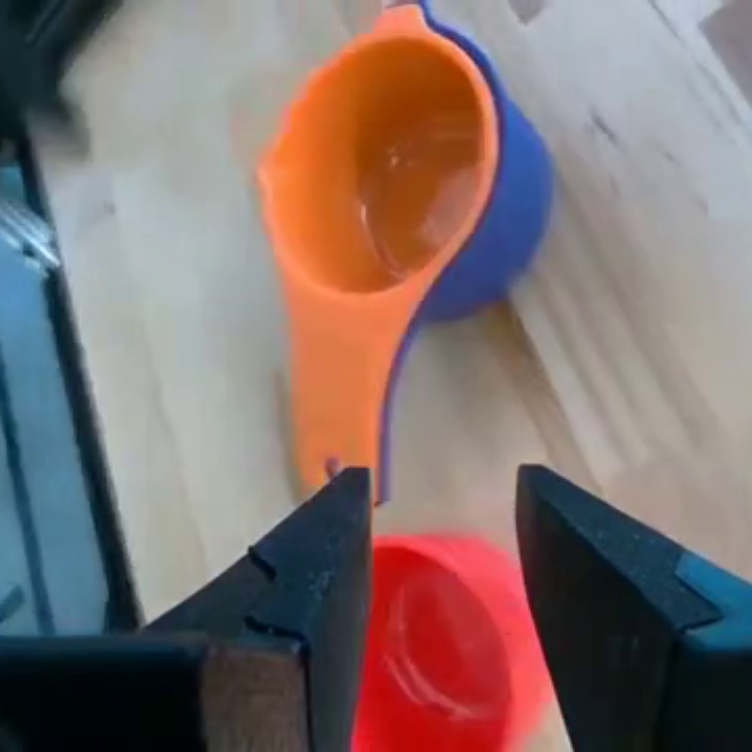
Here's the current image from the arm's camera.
> In which lateral direction, left or right, does the red cup sit relative to the gripper?
right
> In the robot's wrist image, does the tool tip move up or down to aim at the red cup?
down
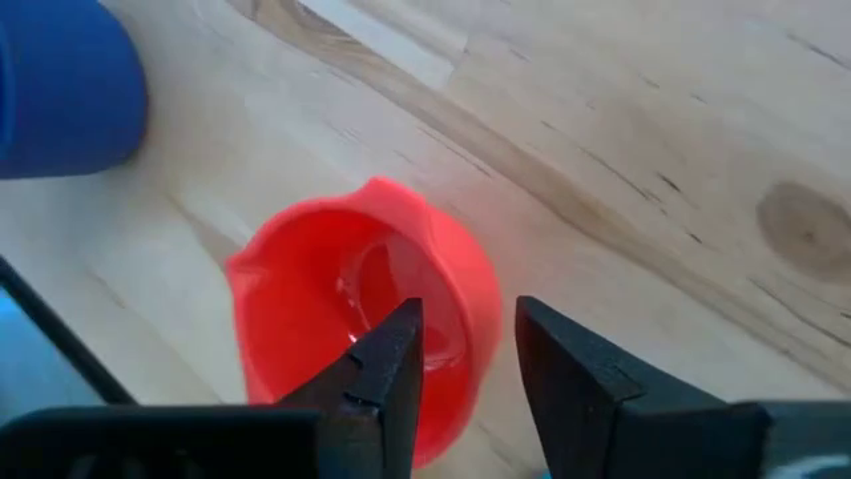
> In which lateral direction, left or right, does the red measuring cup at (355, 252) sit relative to the gripper?
left
> In the robot's wrist image, does the tool tip move up or down to aim at the dark blue cup at (72, 77)?
up
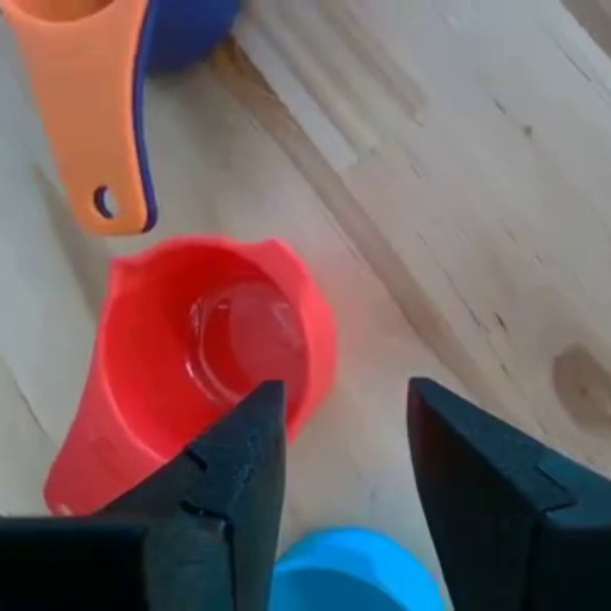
> In which lateral direction, left or right, does the red cup at (216, 325) sit relative to the gripper?
left
> In the robot's wrist image, does the tool tip move up or down to aim at the orange measuring cup at (95, 43)?
up
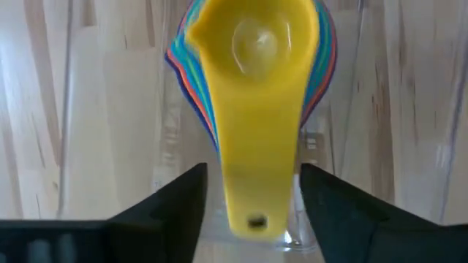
> In the robot's wrist image, does the tool tip move up or down to aim at the yellow top cup?
up
